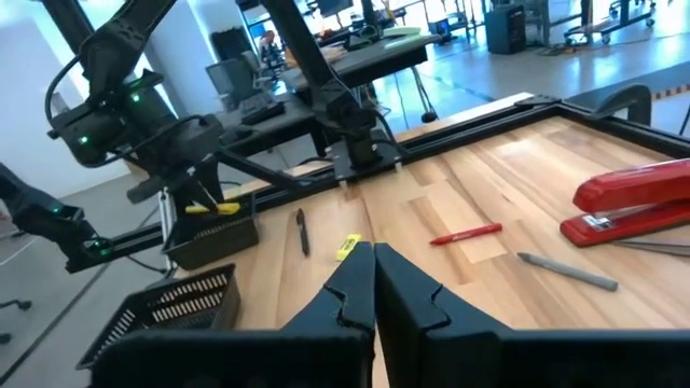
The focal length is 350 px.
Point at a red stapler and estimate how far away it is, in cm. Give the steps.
Location: (633, 201)
Endpoints: (620, 170), (633, 235)
Span in the image = sqrt((633 - 620)**2 + (235 - 170)**2) = 66 px
True span ~ 6.7 cm
Distance = focal length * true span / span in the image = 350 * 6.7 / 66 = 35.5 cm
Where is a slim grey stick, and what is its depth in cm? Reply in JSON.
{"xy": [568, 271], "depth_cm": 33.1}
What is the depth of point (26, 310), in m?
2.623
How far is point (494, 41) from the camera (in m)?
4.266
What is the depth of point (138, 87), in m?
0.467
